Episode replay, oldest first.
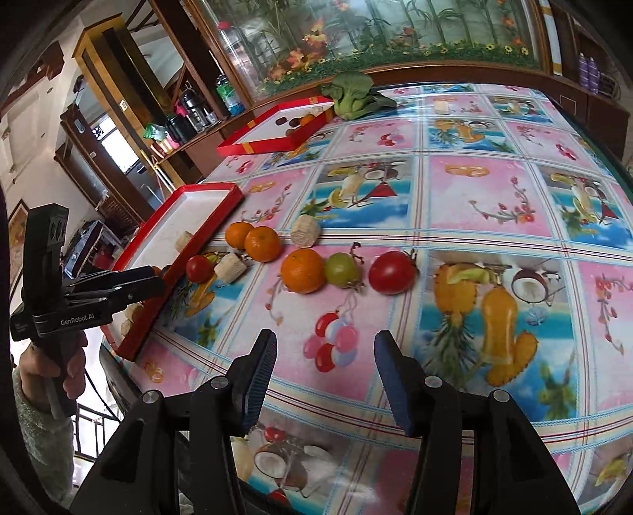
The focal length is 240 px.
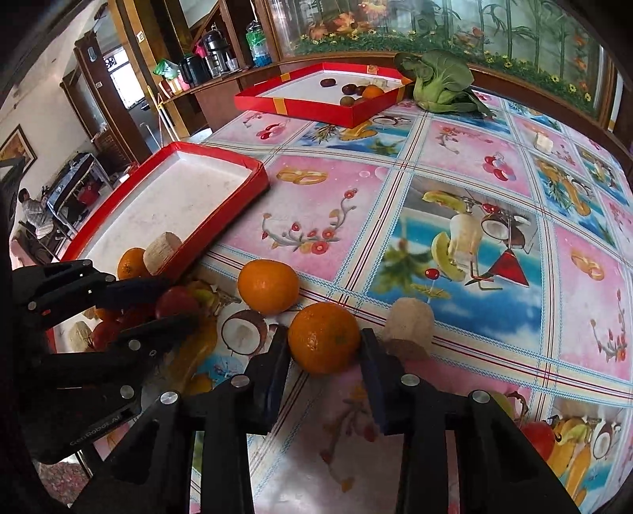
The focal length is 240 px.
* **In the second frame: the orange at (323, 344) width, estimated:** 3.3 cm.
